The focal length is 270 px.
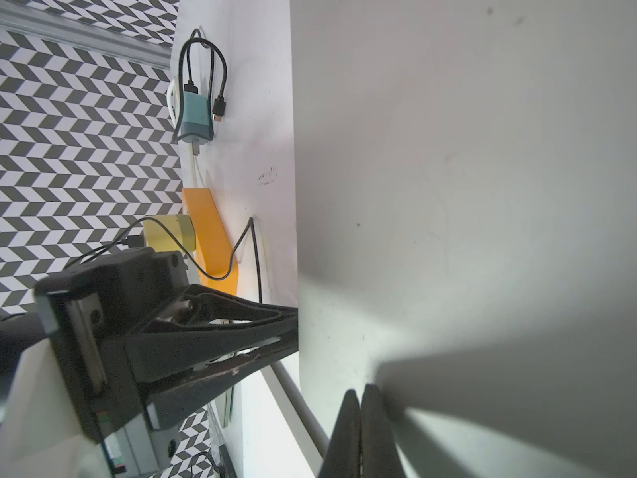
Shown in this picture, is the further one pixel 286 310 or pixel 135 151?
pixel 135 151

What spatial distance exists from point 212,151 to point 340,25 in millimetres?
271

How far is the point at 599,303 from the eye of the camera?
4.2 cm

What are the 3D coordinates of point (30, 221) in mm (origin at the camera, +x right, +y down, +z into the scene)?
(-529, -29, 531)

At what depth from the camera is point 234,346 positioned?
0.15 metres

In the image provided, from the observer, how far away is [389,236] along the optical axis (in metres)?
0.08

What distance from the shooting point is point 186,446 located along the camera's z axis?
2.332ft

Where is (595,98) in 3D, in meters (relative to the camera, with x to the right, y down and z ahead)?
(0.044, -0.021, 0.040)

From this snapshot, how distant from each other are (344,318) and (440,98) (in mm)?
82

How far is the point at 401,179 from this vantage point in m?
0.07

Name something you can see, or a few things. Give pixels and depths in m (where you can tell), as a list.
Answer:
- yellow-green charger brick [165, 240]
- orange power strip [208, 231]: 0.303 m

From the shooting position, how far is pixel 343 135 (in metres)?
0.09

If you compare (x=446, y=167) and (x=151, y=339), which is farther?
(x=151, y=339)

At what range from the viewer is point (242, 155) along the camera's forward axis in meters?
0.24

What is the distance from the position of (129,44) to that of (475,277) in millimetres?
741

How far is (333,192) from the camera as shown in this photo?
10.3 centimetres

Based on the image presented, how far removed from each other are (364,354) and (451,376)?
1.48 inches

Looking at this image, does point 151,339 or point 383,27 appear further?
point 151,339
